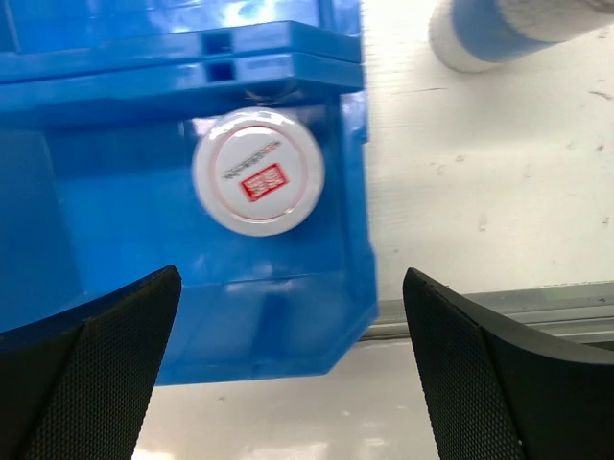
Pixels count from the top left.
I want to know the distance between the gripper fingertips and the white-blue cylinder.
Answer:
Approximately 6.1 in
